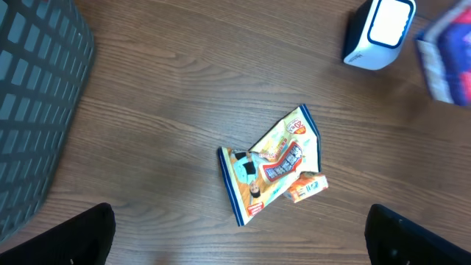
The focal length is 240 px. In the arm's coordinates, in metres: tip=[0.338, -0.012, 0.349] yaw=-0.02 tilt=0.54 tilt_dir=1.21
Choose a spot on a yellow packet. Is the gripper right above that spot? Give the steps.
Yellow packet: at (262, 169)
Spot straight below the gripper: (198, 160)
Offset right in the image ~ 0.108 m
Offset up in the image ~ -0.013 m
Image right, in the arm's axes = (cos(yaw), sin(yaw)) = (cos(-0.02), sin(-0.02)) = (1.000, -0.020)
Image up, in the arm's axes = (-sin(yaw), cos(yaw)) = (0.020, 1.000)
Move = offset right * image right + offset up * image up = 0.108 * (1.000, -0.020) + (-0.013) * (0.020, 1.000) = (0.108, -0.015) m
Target = tip + move = (0.338, -0.012) + (0.108, -0.015) = (0.446, -0.027) m
Distance to move = sqrt(0.108**2 + (-0.015)**2) = 0.109 m
Lined up (within 0.02 m)? 0.109 >= 0.02, so no
